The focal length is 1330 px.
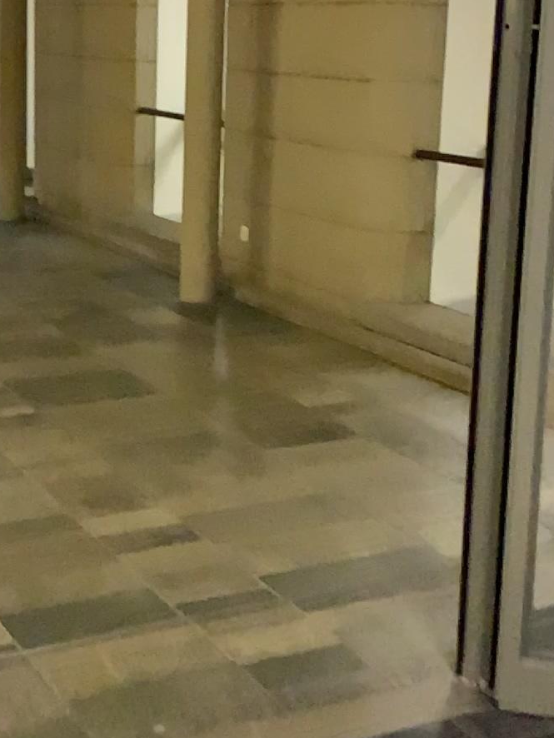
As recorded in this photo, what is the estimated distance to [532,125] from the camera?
9.50 ft

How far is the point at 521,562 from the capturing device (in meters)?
3.17

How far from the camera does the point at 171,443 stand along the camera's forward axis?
4.94 metres

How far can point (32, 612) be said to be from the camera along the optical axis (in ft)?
11.7

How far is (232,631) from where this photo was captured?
11.6ft

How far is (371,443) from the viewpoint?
16.6ft

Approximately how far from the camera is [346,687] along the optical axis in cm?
329

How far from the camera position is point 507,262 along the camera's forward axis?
3.07 m
